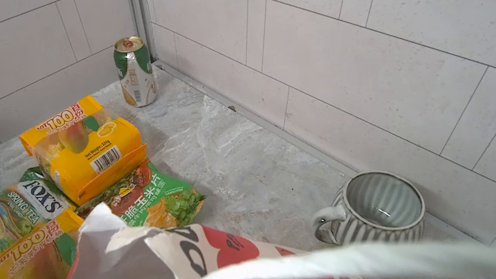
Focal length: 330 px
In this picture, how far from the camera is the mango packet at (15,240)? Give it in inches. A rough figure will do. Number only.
17
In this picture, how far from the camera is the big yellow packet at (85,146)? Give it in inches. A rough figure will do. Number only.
20
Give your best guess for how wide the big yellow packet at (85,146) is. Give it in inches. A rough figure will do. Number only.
5
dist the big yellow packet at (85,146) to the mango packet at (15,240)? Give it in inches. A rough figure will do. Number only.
6
